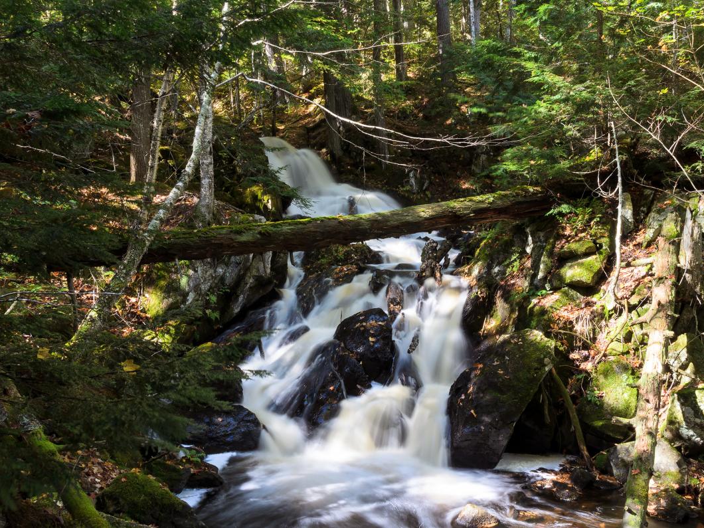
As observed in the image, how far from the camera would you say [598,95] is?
24.4 ft

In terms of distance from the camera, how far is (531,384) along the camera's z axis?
6.69m

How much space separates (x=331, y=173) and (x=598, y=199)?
365 inches

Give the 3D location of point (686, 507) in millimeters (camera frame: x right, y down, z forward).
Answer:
(3722, 2708, 5302)

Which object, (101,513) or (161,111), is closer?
(101,513)

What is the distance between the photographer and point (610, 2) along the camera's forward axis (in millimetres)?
9001

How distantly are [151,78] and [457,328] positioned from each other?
297 inches

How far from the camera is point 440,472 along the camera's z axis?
270 inches

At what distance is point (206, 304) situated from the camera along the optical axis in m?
9.53

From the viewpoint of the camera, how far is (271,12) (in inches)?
145

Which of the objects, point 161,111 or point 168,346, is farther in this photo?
point 161,111

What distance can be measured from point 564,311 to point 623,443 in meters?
2.21

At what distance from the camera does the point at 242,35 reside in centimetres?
354

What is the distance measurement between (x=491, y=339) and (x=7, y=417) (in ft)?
24.5

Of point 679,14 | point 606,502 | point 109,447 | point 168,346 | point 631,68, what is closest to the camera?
point 109,447

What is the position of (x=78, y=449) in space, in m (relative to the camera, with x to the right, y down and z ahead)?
(-1.30, 0.88, 2.21)

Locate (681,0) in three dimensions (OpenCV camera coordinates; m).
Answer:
(5.73, -4.59, 8.28)

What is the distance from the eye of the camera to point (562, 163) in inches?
305

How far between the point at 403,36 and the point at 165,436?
854 inches

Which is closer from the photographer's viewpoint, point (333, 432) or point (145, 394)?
point (145, 394)

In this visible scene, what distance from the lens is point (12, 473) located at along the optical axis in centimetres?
194

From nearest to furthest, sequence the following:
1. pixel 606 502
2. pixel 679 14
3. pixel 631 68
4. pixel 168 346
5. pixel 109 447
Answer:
pixel 109 447 < pixel 168 346 < pixel 606 502 < pixel 679 14 < pixel 631 68

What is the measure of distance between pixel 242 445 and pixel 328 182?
32.3 ft
